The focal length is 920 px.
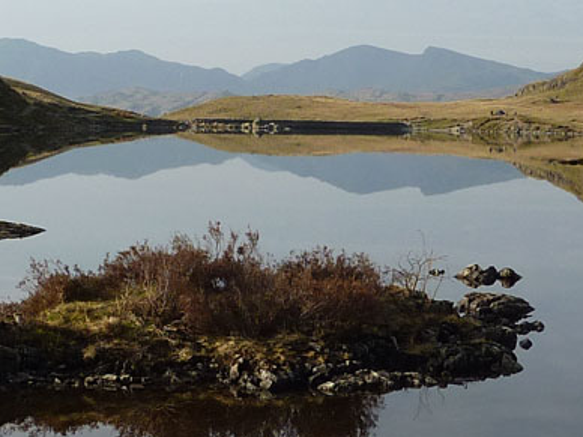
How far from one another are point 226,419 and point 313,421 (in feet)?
5.99

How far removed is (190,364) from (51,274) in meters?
7.09

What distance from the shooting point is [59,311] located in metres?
24.1

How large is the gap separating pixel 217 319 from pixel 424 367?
5.36 m

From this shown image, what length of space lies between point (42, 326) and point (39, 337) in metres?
0.49

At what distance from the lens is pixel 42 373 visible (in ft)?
71.2

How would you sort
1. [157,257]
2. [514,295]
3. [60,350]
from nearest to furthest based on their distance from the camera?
[60,350] → [157,257] → [514,295]

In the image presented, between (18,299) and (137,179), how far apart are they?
167ft

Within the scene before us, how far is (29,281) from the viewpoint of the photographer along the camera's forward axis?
31.0 metres

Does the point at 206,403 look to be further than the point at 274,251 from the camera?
No

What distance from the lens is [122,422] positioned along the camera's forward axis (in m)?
18.9

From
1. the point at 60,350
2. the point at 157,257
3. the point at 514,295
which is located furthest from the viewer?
the point at 514,295

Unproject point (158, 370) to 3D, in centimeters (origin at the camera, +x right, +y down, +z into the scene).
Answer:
(-316, 361, 2180)

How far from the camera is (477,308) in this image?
2843cm

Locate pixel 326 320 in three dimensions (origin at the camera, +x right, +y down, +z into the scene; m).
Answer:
(0.90, 2.61, 23.51)

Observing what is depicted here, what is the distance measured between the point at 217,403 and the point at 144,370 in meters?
2.47

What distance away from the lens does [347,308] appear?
78.5ft

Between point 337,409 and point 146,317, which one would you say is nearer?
point 337,409

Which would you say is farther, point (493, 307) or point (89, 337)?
point (493, 307)

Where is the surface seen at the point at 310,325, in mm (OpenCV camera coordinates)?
(476, 2725, 23465)

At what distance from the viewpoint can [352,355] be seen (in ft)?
74.7

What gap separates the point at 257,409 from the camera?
19860 mm

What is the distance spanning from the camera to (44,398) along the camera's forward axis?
803 inches
